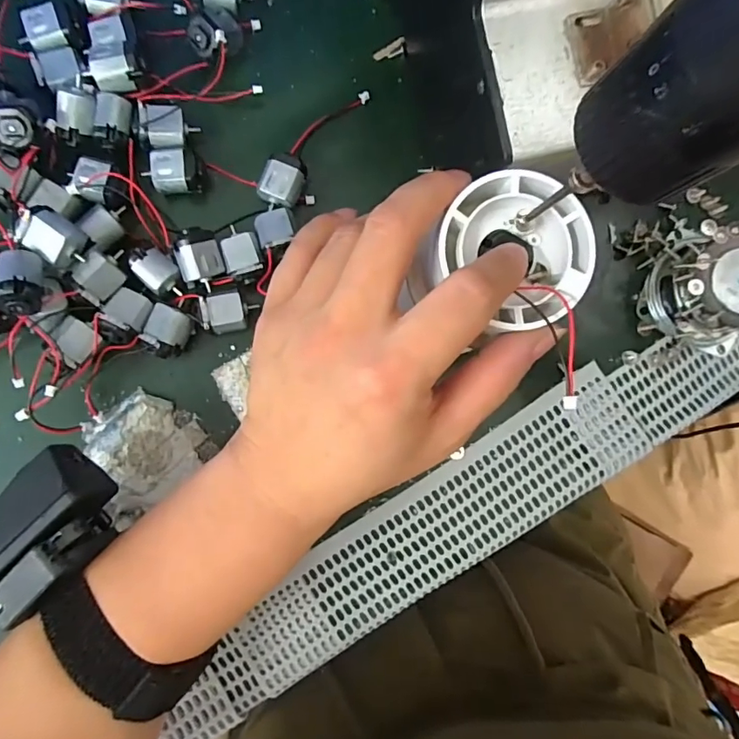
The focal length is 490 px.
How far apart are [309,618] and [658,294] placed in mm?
242

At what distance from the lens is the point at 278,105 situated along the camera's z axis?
239 millimetres

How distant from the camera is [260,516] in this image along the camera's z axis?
0.559ft

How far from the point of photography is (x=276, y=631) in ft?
0.779

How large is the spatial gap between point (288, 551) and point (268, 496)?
0.025m

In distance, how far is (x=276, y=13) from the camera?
9.36 inches

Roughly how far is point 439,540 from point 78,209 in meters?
0.235

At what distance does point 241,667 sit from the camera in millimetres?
236

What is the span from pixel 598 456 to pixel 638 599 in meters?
0.208

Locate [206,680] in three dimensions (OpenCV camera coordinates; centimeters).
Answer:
(-7.9, 15.0, 23.3)

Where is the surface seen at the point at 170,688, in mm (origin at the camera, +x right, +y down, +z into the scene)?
(-74, 118, 178)

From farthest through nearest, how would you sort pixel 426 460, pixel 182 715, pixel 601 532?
pixel 601 532
pixel 182 715
pixel 426 460

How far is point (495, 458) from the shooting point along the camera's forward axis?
25.3 cm

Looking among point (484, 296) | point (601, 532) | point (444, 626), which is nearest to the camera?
point (484, 296)

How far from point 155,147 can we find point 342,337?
0.147 m

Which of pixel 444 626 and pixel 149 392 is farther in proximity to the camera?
pixel 444 626

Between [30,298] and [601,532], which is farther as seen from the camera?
[601,532]

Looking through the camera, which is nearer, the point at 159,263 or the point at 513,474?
the point at 159,263

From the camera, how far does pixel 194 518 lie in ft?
0.564

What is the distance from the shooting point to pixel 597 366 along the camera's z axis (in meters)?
0.260

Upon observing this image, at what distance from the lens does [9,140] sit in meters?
0.194

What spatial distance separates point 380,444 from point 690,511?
83.9 centimetres

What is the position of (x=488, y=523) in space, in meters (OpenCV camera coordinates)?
(0.059, 0.078, 0.251)
